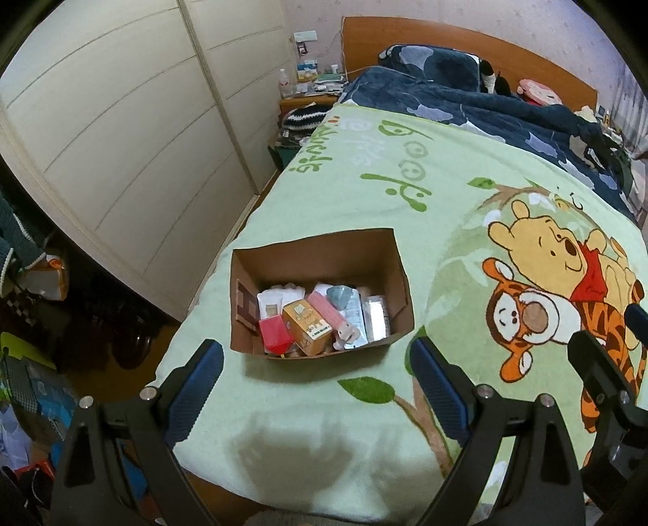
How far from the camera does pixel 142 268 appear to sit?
0.838 metres

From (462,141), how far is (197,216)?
3.856ft

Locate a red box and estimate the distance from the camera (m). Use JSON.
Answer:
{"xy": [275, 335], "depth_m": 0.359}

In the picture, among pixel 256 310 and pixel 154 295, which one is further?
pixel 154 295

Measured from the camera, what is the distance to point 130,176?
2.222 feet

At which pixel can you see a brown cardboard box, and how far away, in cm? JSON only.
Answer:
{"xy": [324, 253], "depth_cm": 37.6}

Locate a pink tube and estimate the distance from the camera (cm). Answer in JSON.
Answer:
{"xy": [329, 313], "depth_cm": 39.0}

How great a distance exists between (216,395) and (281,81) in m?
1.696

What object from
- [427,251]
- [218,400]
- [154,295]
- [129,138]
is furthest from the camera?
[154,295]

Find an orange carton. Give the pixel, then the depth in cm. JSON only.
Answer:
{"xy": [308, 327], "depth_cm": 37.4}

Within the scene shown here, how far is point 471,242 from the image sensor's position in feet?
1.594

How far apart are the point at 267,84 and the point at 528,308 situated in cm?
164.4

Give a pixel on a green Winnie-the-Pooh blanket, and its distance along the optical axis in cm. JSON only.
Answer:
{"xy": [365, 194], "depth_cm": 58.7}

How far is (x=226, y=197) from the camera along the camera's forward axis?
1.242 m

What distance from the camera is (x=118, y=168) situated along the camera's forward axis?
2.019 ft

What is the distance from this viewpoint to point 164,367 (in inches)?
16.78

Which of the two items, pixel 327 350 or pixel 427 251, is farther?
pixel 427 251

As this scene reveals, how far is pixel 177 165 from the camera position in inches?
34.61

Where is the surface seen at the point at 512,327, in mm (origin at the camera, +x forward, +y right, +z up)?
(377, 391, -114)

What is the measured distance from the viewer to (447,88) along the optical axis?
3.062ft

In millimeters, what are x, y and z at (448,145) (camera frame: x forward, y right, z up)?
(678, 439, 422)

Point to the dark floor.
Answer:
[101, 378]

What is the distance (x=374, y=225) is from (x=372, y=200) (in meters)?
0.079
